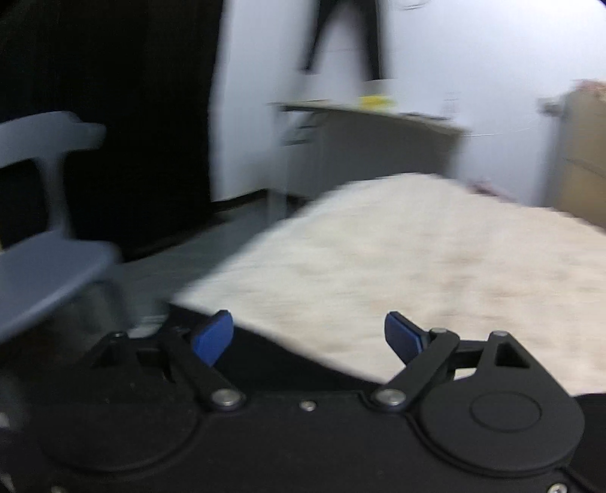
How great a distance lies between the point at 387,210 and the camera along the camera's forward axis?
511 mm

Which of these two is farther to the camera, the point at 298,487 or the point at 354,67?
the point at 354,67

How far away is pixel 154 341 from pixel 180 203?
1471 mm

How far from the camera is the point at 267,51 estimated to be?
5.067 feet

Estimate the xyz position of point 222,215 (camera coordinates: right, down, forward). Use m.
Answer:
(-0.543, -0.220, 1.716)

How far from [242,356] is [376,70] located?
1603mm

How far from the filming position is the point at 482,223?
1.607ft

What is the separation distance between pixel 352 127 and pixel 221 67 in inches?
34.86

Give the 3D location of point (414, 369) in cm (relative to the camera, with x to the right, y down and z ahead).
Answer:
(2.9, 3.3, 6.9)

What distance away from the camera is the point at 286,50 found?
1567 millimetres

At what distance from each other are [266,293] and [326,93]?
5.432ft

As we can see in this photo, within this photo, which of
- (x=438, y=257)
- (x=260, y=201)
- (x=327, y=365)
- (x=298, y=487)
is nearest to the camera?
(x=298, y=487)

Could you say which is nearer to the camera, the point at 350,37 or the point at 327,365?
the point at 327,365

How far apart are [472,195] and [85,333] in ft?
4.489

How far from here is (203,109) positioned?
1.267 meters

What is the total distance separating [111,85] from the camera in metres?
0.790

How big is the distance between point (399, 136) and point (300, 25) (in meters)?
1.031

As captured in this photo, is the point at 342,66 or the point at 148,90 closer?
the point at 148,90

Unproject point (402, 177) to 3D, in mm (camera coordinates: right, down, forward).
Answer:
(274, -211, 760)

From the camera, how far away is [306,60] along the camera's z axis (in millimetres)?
1448

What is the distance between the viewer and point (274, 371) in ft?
0.659

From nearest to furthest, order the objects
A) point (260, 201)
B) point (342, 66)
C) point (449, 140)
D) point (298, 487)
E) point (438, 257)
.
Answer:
point (298, 487), point (438, 257), point (449, 140), point (342, 66), point (260, 201)

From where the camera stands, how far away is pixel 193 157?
1345 millimetres
